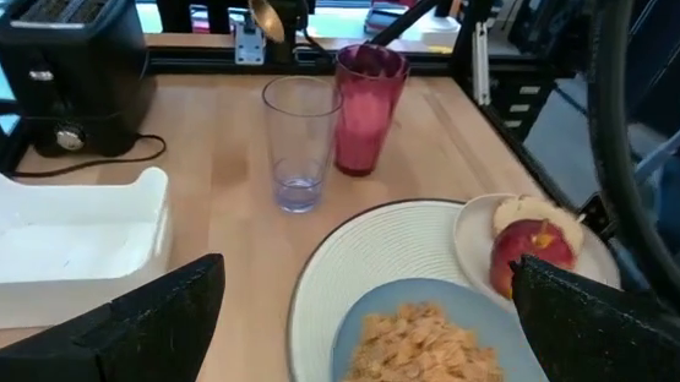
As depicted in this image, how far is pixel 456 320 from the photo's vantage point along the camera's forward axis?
0.367m

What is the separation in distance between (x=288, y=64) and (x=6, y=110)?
0.445m

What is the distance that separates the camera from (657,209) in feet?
3.738

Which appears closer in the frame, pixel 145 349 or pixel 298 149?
pixel 145 349

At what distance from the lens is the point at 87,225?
1.438 feet

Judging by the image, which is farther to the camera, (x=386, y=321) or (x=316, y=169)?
(x=316, y=169)

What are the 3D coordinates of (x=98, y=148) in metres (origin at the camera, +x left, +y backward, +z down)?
(0.322, -0.516, -0.056)

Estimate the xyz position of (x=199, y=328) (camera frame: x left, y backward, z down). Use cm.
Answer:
(3.2, -8.9, 3.2)

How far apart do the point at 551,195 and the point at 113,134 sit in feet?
2.025

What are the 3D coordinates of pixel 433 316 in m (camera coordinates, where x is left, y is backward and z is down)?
(-0.085, -0.362, 0.115)

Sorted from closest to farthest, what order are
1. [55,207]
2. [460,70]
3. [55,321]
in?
[55,321] → [55,207] → [460,70]

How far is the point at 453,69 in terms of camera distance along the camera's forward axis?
84.2 centimetres

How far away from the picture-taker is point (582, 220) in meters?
0.522

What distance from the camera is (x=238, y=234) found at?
18.14 inches

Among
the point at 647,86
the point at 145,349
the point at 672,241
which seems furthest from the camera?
the point at 647,86

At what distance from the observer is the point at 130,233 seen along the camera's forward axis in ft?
1.437

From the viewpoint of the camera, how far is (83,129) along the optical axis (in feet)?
1.620

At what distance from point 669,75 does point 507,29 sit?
1793 millimetres

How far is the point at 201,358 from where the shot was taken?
0.302 ft

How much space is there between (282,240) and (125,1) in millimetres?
401

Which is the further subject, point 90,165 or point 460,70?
point 460,70

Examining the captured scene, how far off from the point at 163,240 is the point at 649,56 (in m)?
3.019

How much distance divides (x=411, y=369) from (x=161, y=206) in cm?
26.4
